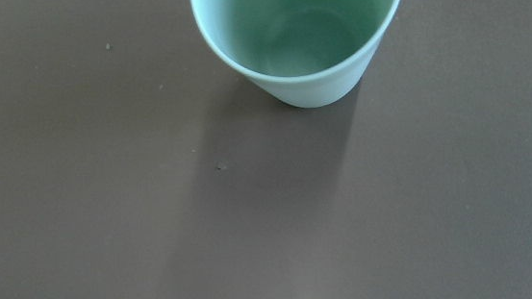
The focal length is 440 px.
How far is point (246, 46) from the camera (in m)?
0.224
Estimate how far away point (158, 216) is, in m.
0.251
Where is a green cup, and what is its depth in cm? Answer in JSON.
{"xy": [299, 30], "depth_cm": 24.0}
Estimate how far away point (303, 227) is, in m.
0.234
